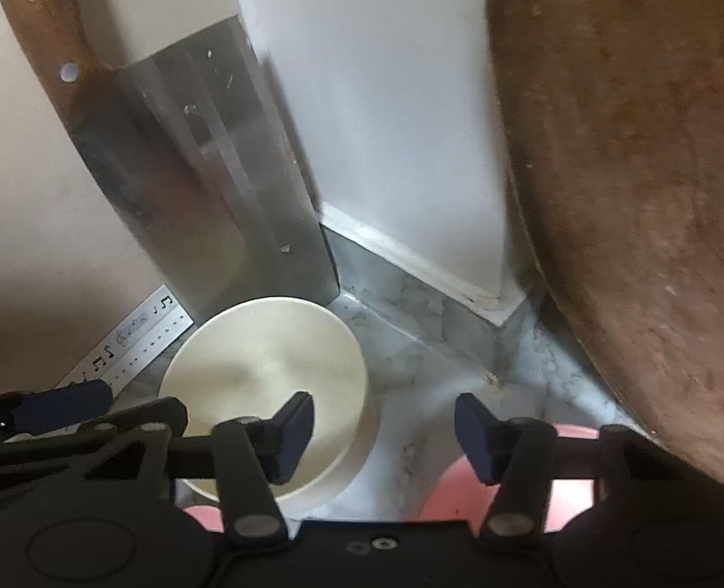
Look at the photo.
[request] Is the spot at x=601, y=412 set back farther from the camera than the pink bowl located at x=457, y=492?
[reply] yep
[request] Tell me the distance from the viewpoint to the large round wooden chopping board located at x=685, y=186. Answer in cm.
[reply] 8.4 cm
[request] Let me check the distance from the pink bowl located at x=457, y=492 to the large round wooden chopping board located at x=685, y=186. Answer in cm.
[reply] 13.6 cm
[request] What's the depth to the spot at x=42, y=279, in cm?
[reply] 17.4 cm
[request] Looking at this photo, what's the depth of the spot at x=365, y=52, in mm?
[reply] 156 mm
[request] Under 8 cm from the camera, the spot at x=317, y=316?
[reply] nope
